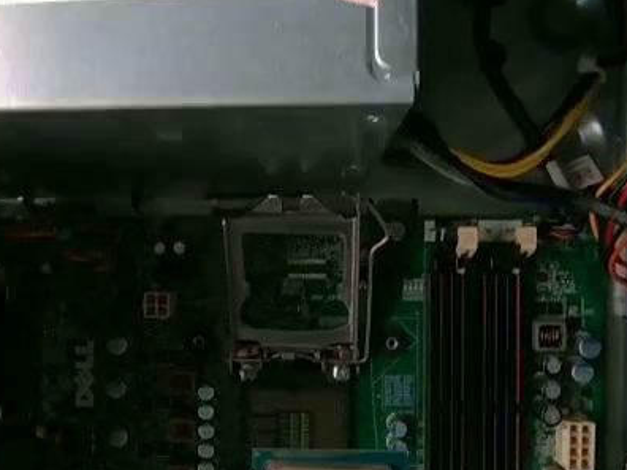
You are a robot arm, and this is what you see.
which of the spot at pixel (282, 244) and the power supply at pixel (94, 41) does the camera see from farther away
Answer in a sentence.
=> Of the spot at pixel (282, 244) and the power supply at pixel (94, 41), the camera is farther from the spot at pixel (282, 244).
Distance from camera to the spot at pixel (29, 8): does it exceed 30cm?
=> Nope
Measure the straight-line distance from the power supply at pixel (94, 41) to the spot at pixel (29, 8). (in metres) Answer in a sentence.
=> From the power supply at pixel (94, 41) to the spot at pixel (29, 8) it is 0.013m.
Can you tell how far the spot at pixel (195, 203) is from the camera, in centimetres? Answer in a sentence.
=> From the lens, the spot at pixel (195, 203) is about 25.4cm away.
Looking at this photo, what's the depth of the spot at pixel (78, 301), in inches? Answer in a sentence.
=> Looking through the camera, the spot at pixel (78, 301) is about 9.6in away.
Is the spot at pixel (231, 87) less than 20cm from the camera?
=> Yep
